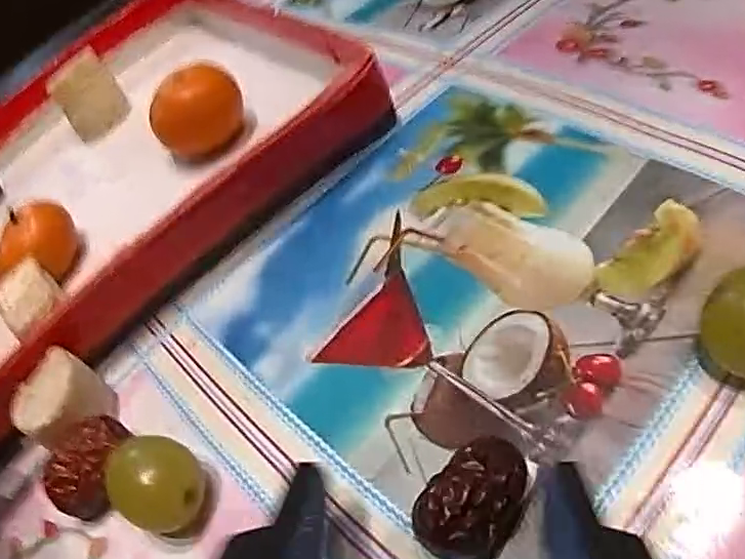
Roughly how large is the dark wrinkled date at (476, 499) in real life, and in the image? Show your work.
Physical size ≈ 2.7 cm
Edge pixels: (435, 557), (515, 446)
Apparent size = sqrt((515 - 435)^2 + (557 - 446)^2) = 137 px
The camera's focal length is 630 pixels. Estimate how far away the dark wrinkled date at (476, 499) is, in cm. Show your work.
Distance from the camera = focal length * physical size / apparent size = 630 * 2.7 / 137 = 12.4 cm
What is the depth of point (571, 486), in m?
0.11
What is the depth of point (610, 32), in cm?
22.2
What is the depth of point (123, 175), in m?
0.23
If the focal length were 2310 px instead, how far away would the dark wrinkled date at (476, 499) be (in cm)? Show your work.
Distance from the camera = focal length * physical size / apparent size = 2310 * 2.7 / 137 = 45.5 cm
